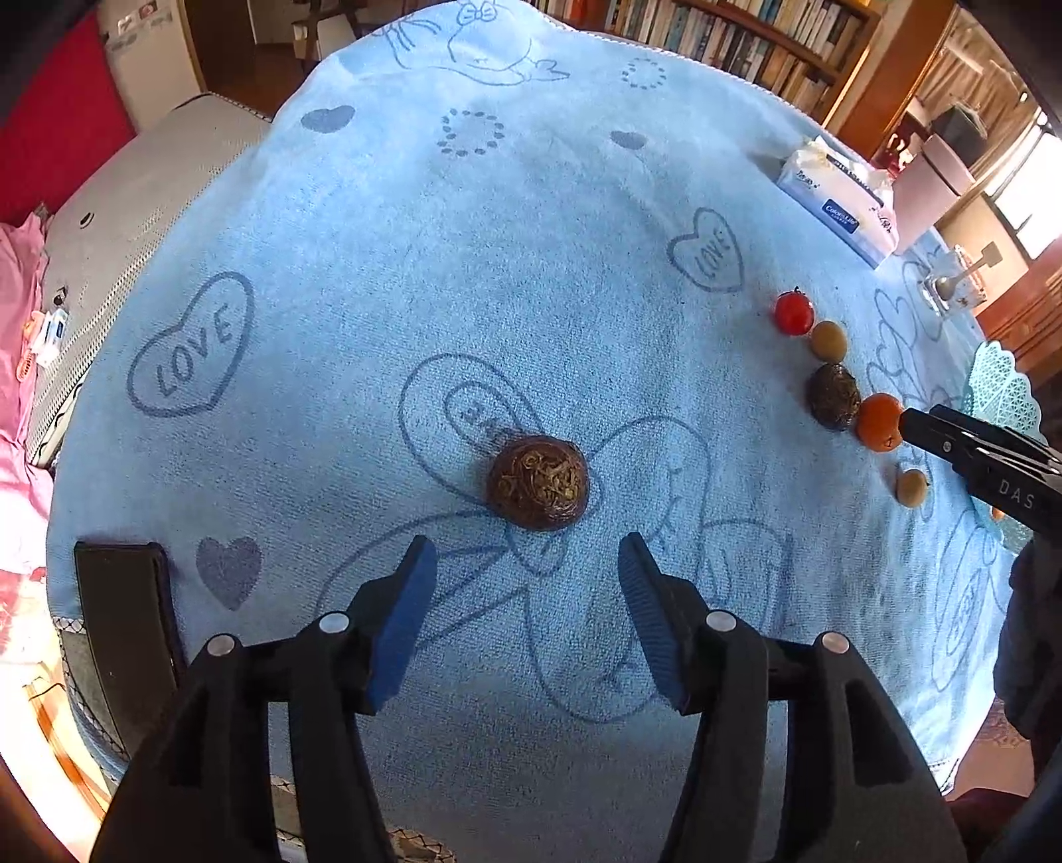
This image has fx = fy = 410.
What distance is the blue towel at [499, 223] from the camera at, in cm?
20.7 centimetres
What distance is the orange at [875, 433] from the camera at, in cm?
18.5 centimetres
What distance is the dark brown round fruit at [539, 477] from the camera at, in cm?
14.9 centimetres
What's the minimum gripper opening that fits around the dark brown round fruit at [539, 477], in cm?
3.8 centimetres
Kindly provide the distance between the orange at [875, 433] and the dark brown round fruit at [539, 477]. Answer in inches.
8.5 inches
